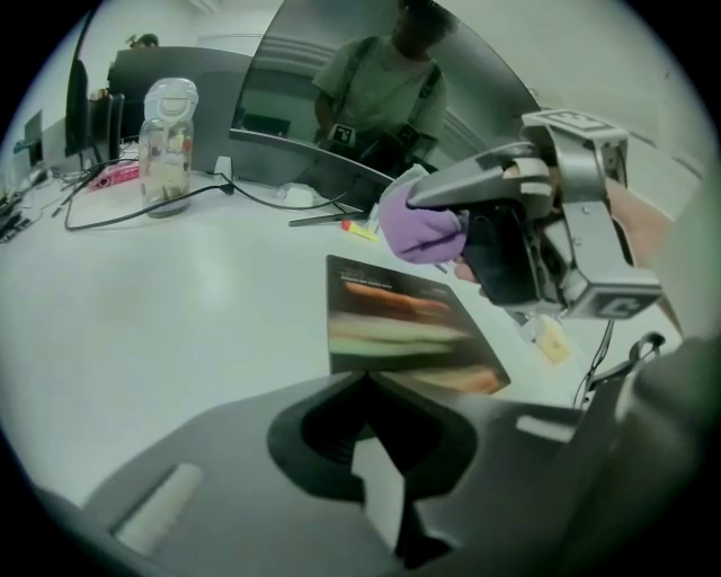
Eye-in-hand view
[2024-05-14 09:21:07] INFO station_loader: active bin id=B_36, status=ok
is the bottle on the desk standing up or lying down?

it's standing upright.

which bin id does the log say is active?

B_36

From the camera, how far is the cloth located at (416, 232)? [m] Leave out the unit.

0.13

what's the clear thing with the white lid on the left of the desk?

it's a see-through drinks bottle.

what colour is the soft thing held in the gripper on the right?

it's purple.

